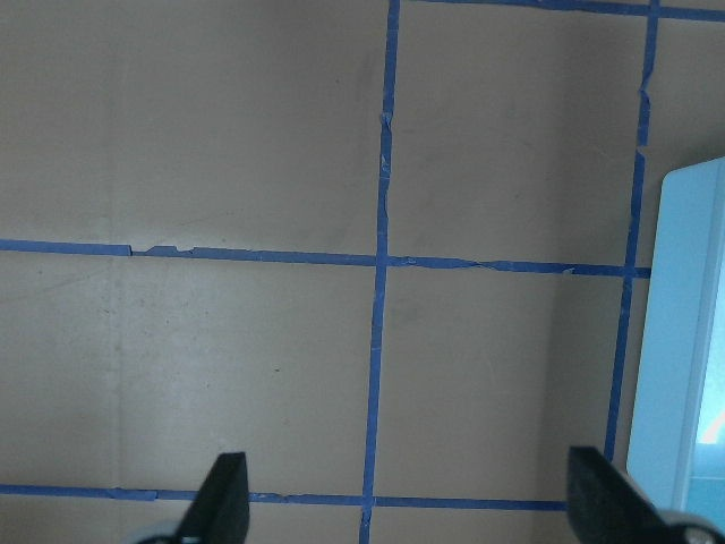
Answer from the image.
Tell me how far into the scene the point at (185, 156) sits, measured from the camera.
~481 mm
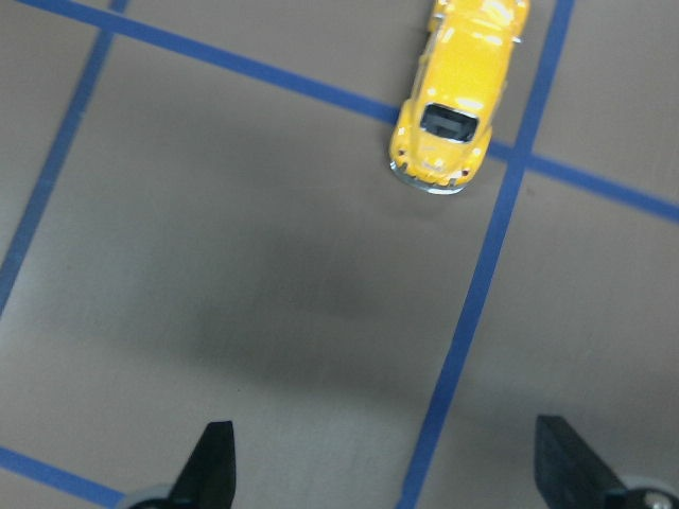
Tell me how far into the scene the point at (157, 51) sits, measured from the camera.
~285 mm
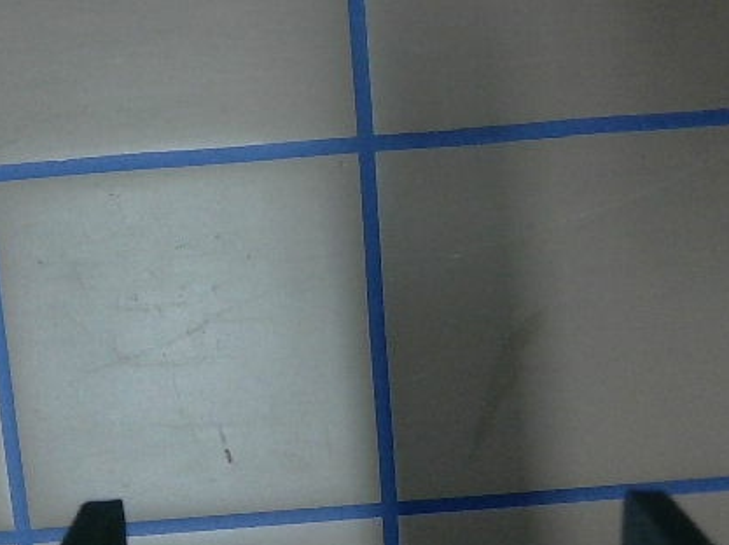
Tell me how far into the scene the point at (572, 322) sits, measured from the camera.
~527 mm
